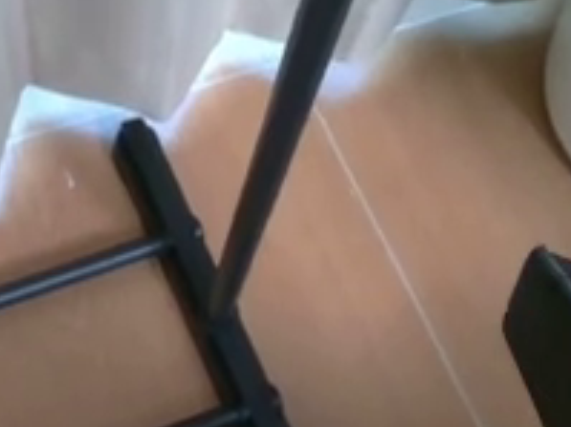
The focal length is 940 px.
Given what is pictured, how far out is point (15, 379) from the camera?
76.6 cm

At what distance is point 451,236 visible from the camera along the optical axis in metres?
0.913

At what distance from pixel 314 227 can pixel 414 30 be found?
0.255 metres

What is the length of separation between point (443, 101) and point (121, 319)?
39.3 cm

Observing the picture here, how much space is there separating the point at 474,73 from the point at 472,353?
0.987 ft

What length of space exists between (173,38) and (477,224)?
0.339 m

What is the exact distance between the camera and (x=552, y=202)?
0.950 m

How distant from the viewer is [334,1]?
1.442 feet

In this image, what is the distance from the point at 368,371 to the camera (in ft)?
2.731

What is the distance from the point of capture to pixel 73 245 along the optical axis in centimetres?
84.1

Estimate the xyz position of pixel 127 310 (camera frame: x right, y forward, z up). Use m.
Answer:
(-0.139, 0.814, -0.084)

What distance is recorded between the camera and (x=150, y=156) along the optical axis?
0.858 meters

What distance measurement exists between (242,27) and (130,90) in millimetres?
147

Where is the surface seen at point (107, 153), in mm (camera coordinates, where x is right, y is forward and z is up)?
(-169, 884, 58)

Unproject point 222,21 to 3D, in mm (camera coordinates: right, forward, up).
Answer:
(-64, 906, 178)

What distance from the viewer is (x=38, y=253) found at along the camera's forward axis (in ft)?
2.728

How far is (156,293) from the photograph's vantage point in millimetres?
827
